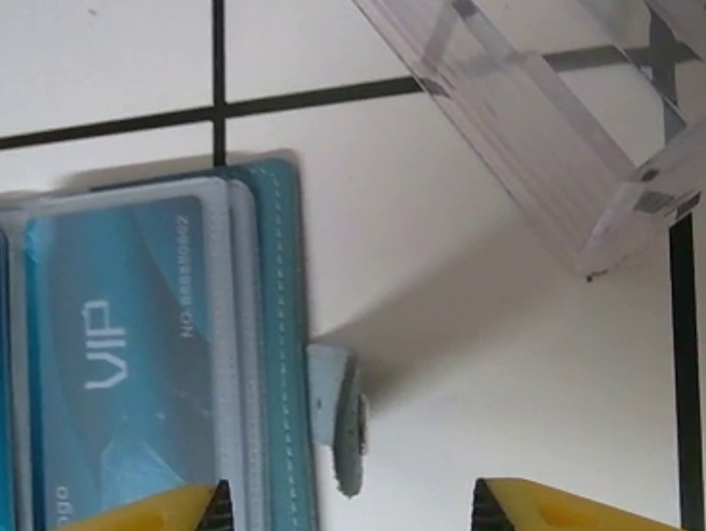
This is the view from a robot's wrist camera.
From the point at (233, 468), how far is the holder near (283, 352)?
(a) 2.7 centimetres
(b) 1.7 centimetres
(a) 2.7 centimetres
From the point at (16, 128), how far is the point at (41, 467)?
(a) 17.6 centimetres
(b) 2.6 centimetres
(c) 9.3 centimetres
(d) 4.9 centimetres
(c) 9.3 centimetres
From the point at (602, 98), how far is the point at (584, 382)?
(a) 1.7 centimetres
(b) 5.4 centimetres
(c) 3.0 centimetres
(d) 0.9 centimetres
(b) 5.4 centimetres
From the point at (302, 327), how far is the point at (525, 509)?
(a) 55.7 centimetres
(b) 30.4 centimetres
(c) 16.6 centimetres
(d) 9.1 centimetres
(d) 9.1 centimetres
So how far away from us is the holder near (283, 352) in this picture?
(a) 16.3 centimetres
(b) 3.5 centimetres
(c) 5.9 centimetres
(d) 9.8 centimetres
(a) 16.3 centimetres
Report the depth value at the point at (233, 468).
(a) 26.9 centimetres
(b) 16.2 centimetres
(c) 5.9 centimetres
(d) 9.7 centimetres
(b) 16.2 centimetres
